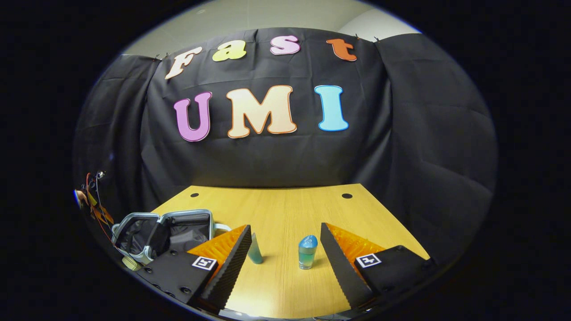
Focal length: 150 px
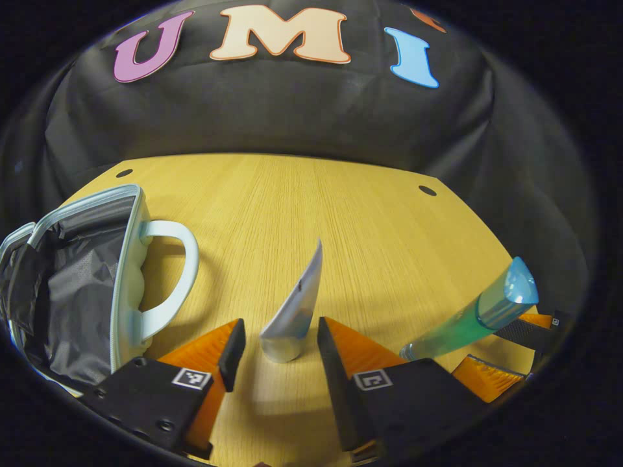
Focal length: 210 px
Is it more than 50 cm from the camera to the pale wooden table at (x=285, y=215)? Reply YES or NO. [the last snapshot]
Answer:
NO
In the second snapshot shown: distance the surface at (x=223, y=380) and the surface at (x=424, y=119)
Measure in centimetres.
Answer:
The distance is about 69.0 cm.
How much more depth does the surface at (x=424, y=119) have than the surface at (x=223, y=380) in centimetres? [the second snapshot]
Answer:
About 37.8 cm.
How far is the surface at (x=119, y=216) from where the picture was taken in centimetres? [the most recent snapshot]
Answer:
Maybe 19.3 cm.
